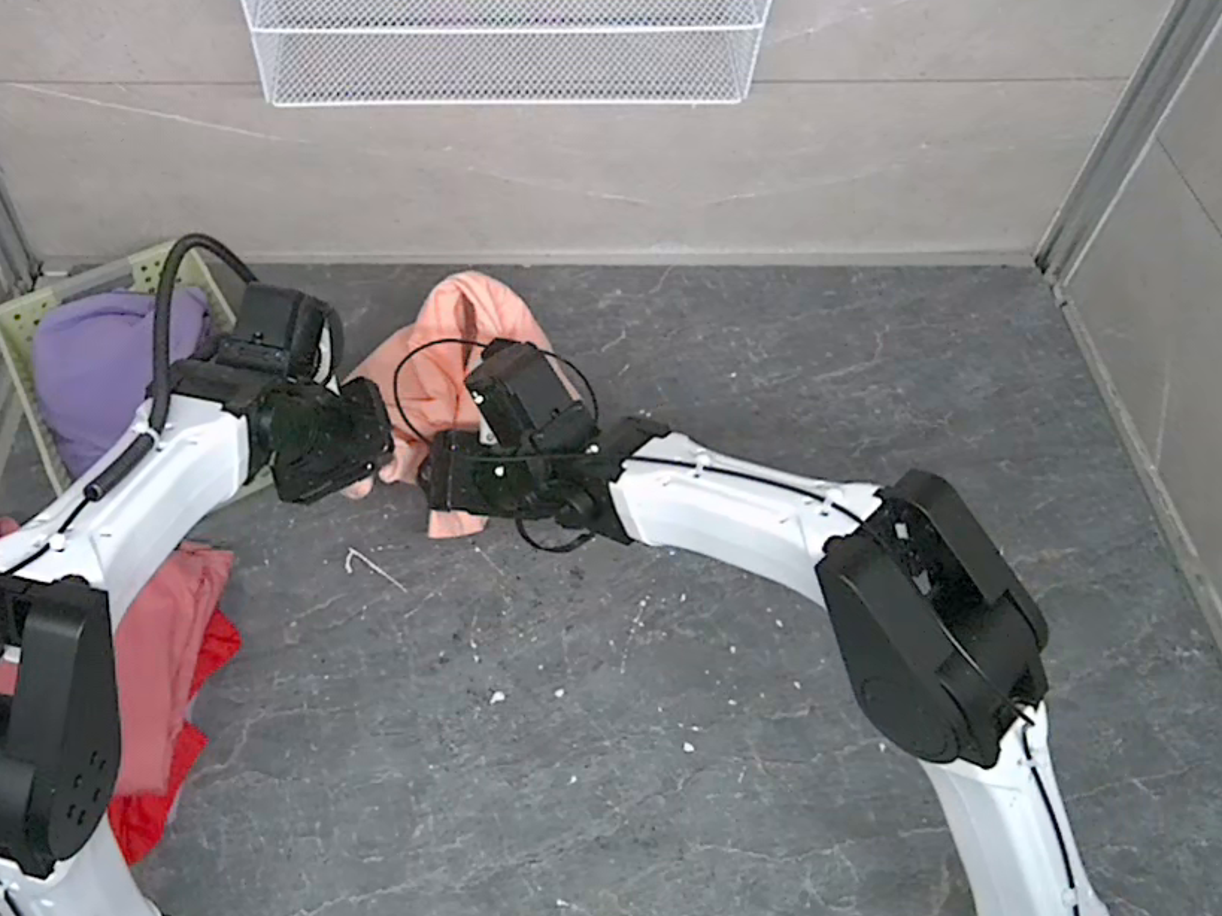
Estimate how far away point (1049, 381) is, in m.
1.133
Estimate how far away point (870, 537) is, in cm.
58.4
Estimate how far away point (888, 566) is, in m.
0.550
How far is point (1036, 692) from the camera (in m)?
0.585
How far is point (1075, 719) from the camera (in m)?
0.908
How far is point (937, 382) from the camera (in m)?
1.135
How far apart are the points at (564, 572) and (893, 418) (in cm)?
38.3
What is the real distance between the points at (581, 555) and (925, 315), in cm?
49.3
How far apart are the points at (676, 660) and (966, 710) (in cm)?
41.1
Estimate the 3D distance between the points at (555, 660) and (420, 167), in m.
0.535
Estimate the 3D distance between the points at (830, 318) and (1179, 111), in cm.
38.8
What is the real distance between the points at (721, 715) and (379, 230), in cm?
63.6
